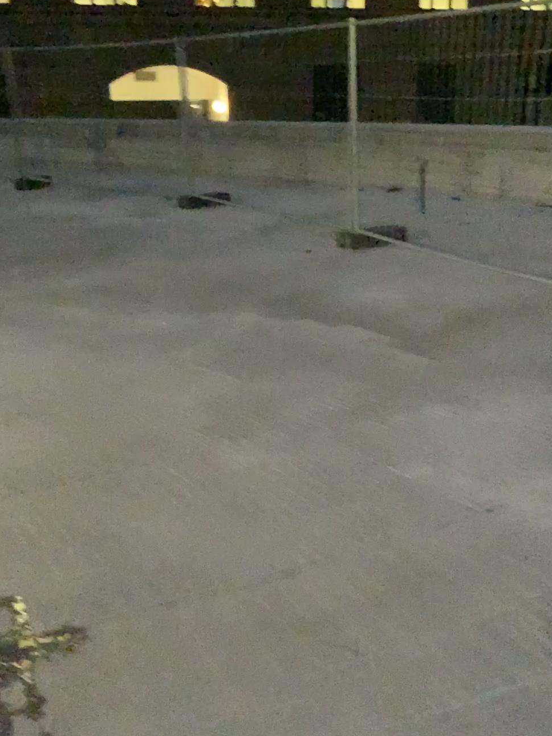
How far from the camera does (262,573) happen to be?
2.88 metres

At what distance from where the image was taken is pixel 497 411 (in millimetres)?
4292

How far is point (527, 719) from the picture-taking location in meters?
2.17

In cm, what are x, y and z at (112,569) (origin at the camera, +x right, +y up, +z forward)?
(-52, -65, 292)

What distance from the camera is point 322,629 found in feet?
8.41

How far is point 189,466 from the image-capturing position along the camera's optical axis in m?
3.70

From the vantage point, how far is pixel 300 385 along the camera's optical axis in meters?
4.68

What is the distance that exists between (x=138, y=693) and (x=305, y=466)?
151 centimetres

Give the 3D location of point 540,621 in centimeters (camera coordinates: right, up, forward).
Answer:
(76, -72, 257)

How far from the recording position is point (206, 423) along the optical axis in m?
4.16

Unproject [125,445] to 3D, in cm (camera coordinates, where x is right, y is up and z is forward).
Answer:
(-65, -33, 393)

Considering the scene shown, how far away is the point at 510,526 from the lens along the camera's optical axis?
3.16 meters

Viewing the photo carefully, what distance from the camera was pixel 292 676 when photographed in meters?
2.35
